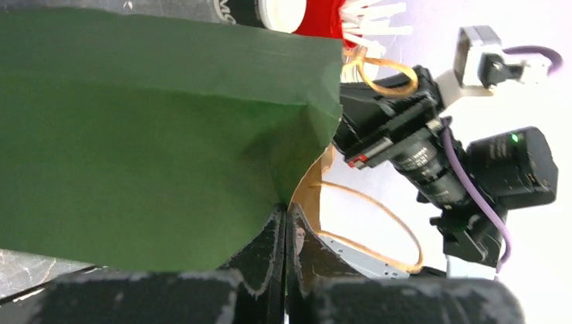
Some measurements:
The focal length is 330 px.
Question: Does the surface at <214, 221> appear deeper in the image than the surface at <556, 230>?
A. No B. Yes
Answer: A. No

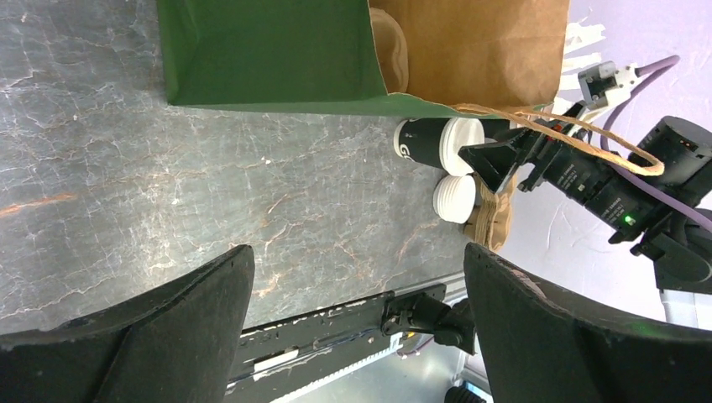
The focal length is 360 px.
Question: Does the surface at <192, 281> appear deeper in the image than the surface at <226, 145>?
A. Yes B. No
Answer: B. No

